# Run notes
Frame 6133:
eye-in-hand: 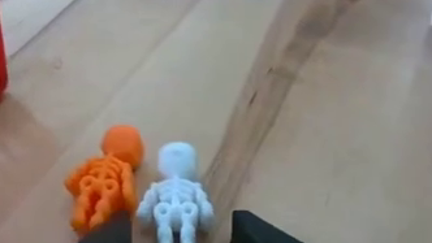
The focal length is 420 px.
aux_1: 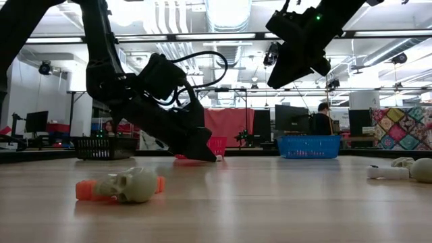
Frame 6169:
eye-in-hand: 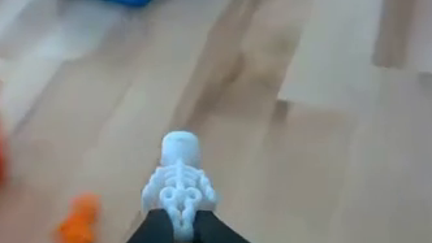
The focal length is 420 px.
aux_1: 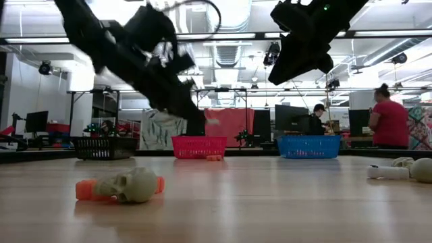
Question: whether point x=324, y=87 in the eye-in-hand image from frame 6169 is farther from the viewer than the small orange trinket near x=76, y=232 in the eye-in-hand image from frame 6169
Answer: Yes.

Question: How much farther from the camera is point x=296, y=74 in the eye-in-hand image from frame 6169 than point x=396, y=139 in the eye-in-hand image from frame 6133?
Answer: 5.2 inches.

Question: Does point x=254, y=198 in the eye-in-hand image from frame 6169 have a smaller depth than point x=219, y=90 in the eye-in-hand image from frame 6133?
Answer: No.

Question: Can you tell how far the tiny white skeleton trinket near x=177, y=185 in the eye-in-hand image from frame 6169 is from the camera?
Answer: 4.1 inches.

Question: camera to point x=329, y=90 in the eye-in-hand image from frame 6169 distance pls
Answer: 10.2 inches.

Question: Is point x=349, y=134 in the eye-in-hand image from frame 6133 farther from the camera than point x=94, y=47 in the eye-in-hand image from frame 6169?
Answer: No.

